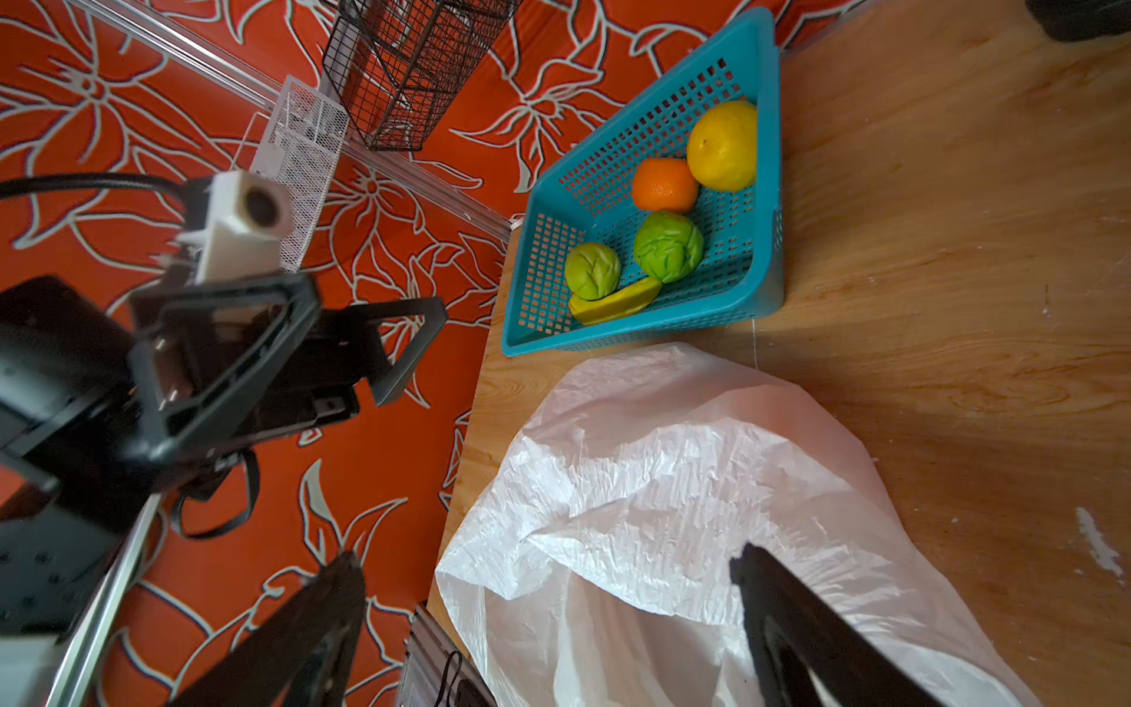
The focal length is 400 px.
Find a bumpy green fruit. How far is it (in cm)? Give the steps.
Position in the image: (669, 239)
Endpoints: (639, 230), (698, 263)
Size in the image = √((698 - 639)² + (263 - 230)²) = 68 px
Actual size ≈ 7.0 cm
Depth = focal length × actual size / size in the image = 400 × 7.0 / 68 = 41.2 cm
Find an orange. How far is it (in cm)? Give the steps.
Position in the image: (665, 187)
Endpoints: (632, 182), (698, 187)
Size in the image = √((698 - 632)² + (187 - 182)²) = 66 px
Actual size ≈ 7.2 cm
Depth = focal length × actual size / size in the image = 400 × 7.2 / 66 = 43.6 cm
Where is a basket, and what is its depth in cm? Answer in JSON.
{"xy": [579, 210], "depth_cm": 59.6}
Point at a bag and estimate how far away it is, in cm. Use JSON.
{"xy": [673, 458], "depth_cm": 24.5}
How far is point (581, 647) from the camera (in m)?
0.315
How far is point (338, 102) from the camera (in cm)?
60.1
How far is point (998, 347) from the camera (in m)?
0.240
